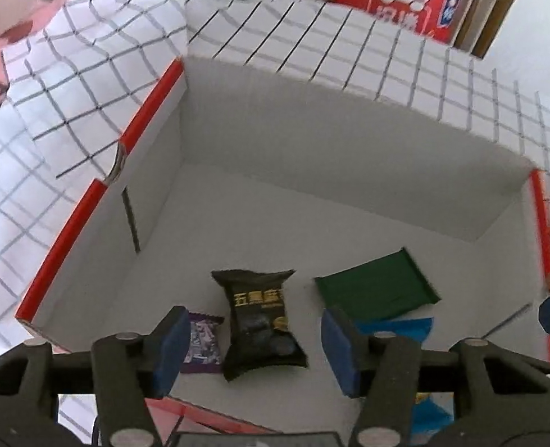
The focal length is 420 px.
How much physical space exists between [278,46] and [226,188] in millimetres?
236

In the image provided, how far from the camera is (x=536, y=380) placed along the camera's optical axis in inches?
2.74

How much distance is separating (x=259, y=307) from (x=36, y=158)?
24.4 cm

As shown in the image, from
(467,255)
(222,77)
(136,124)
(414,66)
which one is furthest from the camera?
(414,66)

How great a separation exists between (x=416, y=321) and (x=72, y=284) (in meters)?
0.219

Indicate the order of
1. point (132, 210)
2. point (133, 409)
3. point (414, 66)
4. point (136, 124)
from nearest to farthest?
point (133, 409) < point (136, 124) < point (132, 210) < point (414, 66)

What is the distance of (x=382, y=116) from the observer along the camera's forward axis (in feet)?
0.928

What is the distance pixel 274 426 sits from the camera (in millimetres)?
250

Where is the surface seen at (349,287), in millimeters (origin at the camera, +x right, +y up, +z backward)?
(54, -47, -303)

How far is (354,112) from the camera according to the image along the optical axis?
0.286 m

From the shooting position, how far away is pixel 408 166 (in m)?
0.306

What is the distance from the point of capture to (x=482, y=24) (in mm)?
944

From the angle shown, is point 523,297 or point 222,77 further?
point 222,77

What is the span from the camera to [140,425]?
6.2 cm

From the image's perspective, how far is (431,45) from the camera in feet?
1.766

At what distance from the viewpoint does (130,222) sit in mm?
266

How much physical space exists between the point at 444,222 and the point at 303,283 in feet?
0.440

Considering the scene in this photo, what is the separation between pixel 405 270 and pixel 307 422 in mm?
139

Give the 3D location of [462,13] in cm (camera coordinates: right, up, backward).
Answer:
(50.1, 55.0, -93.3)

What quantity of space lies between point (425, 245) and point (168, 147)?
22.3 centimetres

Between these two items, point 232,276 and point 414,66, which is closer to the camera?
point 232,276

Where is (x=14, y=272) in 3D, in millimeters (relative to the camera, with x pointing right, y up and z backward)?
(-200, -39, -278)
